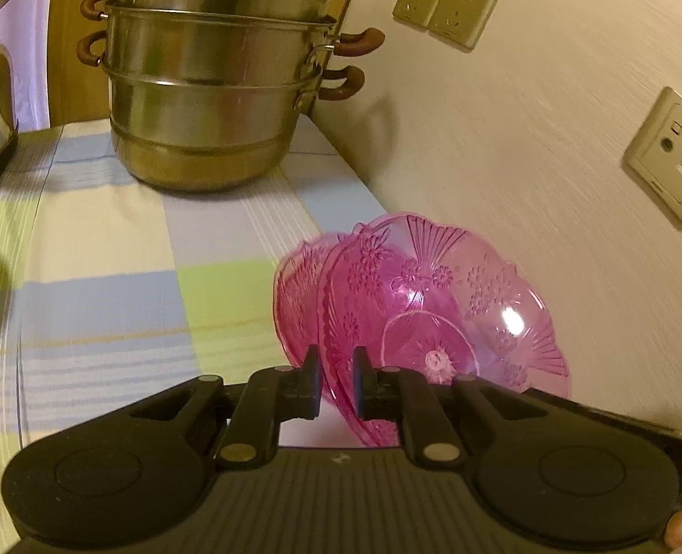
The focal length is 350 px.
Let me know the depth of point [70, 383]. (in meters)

0.208

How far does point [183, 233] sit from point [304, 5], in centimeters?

28.0

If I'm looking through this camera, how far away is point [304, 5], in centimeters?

27.7

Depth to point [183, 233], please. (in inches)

13.8

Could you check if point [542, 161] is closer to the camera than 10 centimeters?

Nope

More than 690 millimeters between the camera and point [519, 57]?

Nope

